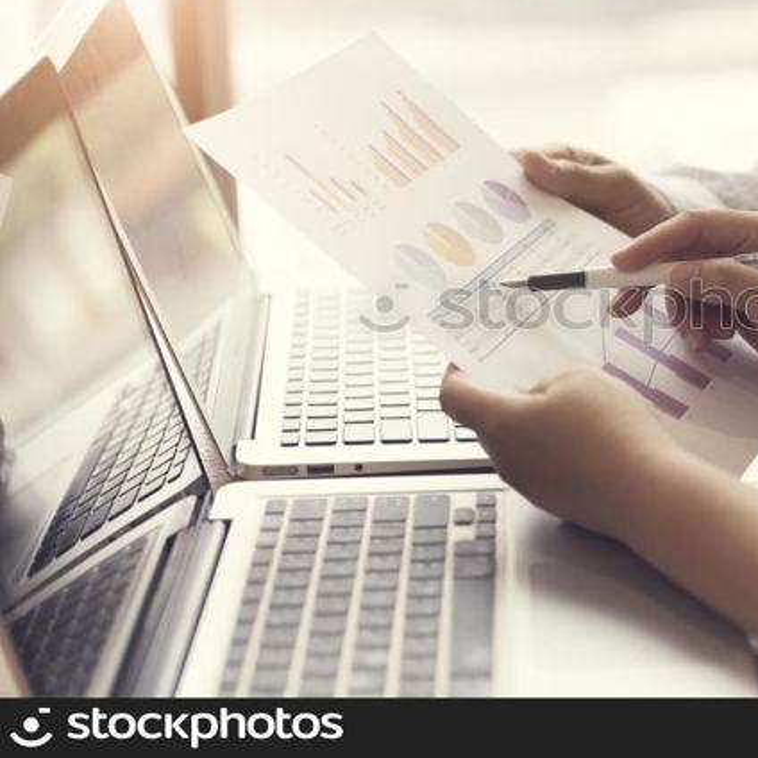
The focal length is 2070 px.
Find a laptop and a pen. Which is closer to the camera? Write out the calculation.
Laptop: at (215, 299), depth ≈ 104.0 cm
Pen: at (662, 270), depth ≈ 91.7 cm
Compare the depths: 91.7 < 104.0
Answer: pen
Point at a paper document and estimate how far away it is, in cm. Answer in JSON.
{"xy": [472, 240], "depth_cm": 91.7}
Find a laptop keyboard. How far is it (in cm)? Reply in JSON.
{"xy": [370, 596], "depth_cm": 78.3}
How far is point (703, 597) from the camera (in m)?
0.76
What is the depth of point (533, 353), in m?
0.88
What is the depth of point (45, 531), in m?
0.80
